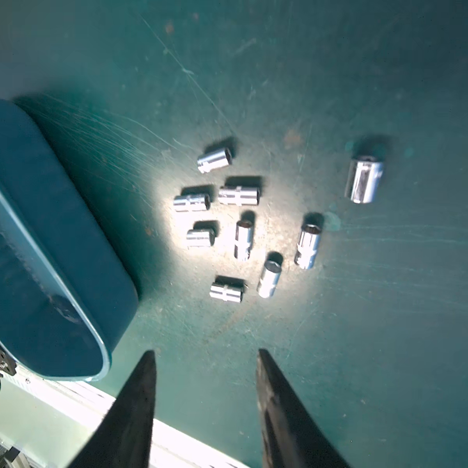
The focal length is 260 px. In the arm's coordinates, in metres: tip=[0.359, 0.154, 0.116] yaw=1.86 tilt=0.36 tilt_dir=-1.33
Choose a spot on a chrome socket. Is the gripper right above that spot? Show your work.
Chrome socket: at (240, 195)
Where the gripper would land: (253, 240)
Offset right in the image ≈ -0.011 m
Offset up in the image ≈ 0.030 m
Image right, in the arm's axes = (cos(yaw), sin(yaw)) = (cos(1.86), sin(1.86)) = (-0.285, 0.958)
Image up, in the arm's axes = (-sin(yaw), cos(yaw)) = (-0.958, -0.285)
Move = offset right · image right + offset up · image up = -0.011 · (-0.285, 0.958) + 0.030 · (-0.958, -0.285) = (-0.026, -0.019) m
Goal = tip + move = (0.359, 0.154) + (-0.026, -0.019) = (0.333, 0.135) m
Length of the move = √((-0.026)² + (-0.019)²) = 0.032 m
Lined up (within 0.02 m)? 0.032 ≥ 0.02, so no
